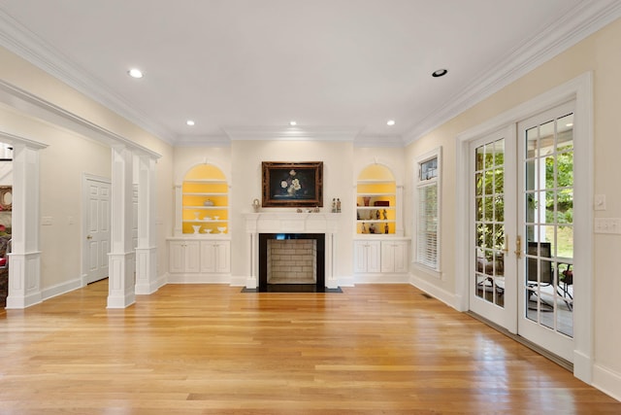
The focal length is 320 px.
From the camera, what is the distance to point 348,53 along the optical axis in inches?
122

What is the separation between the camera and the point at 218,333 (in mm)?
3506

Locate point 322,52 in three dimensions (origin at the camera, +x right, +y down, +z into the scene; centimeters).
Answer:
(12, -151, 309)

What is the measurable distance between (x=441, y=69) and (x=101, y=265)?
6953 mm

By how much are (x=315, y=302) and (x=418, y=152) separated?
10.6ft

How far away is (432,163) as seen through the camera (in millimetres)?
5309

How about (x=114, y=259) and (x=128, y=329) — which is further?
(x=114, y=259)

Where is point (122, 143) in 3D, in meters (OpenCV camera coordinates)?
(-2.71, -0.92, 4.54)

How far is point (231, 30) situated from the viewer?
272cm

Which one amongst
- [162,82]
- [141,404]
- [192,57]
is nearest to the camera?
[141,404]

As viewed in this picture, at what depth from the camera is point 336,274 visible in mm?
5820

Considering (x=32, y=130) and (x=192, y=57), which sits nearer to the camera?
(x=192, y=57)

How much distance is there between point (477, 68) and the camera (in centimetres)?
344

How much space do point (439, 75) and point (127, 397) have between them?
4.23 m

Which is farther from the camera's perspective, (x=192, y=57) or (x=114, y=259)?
(x=114, y=259)

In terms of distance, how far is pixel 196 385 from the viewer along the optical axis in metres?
2.46

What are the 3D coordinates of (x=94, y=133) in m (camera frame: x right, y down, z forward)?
(-2.76, -0.94, 4.03)

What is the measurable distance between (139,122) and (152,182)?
1045 millimetres

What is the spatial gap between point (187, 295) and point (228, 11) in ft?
13.9

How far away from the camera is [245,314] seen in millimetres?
4191

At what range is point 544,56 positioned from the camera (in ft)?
9.41

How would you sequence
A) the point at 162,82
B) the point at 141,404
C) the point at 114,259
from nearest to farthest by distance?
the point at 141,404, the point at 162,82, the point at 114,259

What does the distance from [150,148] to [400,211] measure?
4.73 m
